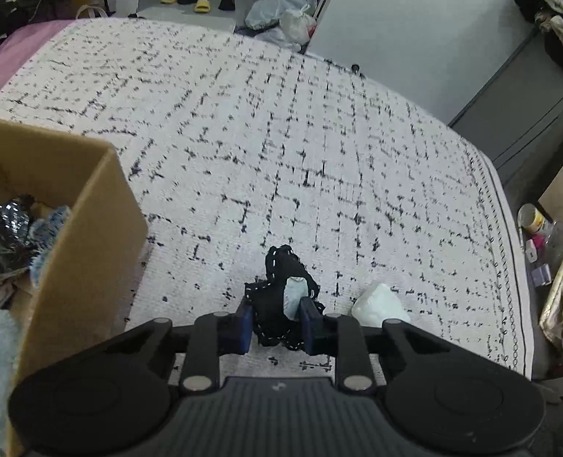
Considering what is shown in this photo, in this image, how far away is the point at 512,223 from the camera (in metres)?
0.37

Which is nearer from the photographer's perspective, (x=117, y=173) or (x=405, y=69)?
(x=117, y=173)

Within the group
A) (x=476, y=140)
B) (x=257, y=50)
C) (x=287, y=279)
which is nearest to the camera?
(x=287, y=279)

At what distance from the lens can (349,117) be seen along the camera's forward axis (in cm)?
34.3

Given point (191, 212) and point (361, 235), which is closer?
point (191, 212)

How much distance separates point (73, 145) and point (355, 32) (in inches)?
54.75

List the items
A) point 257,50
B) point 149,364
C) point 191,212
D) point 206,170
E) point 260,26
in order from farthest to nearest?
point 260,26 → point 257,50 → point 206,170 → point 191,212 → point 149,364

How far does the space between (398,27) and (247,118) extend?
122.7cm

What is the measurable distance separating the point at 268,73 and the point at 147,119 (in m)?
0.19

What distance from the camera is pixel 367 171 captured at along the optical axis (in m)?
0.30

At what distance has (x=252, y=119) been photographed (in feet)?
0.93

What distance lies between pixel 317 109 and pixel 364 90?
5.07 inches

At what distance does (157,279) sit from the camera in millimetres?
174

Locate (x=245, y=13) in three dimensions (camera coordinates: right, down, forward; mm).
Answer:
(-238, -1472, 1429)

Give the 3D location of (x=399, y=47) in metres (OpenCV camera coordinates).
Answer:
(0.582, -0.900, 1.044)

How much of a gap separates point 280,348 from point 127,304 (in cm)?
11.1

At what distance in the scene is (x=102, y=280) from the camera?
112 mm

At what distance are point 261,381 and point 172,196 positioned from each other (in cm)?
18.6

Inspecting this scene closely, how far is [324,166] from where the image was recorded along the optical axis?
0.28m

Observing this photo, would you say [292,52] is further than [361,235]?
Yes

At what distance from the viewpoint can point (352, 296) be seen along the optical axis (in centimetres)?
22.2

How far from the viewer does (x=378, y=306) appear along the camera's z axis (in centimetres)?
19.9

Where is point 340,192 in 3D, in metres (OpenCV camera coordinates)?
(0.059, -0.036, 0.271)
